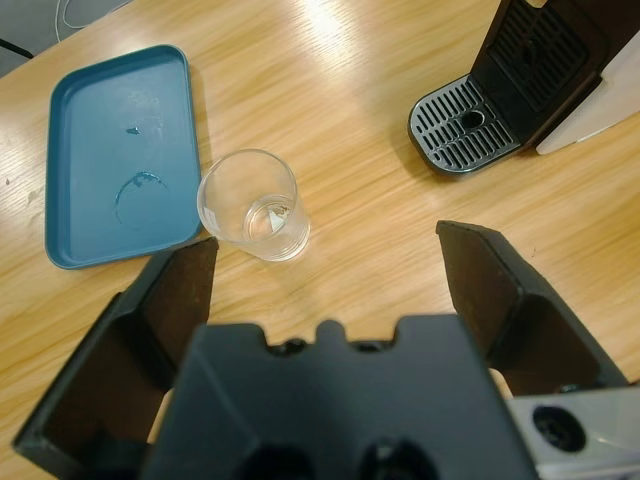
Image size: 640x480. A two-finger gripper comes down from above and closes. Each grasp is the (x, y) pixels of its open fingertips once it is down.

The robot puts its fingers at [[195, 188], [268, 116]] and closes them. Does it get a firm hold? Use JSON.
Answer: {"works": false, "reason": "slips"}

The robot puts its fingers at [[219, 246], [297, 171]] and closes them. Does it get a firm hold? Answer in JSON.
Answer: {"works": true}

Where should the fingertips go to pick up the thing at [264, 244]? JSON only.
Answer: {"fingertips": [[209, 241], [297, 164]]}

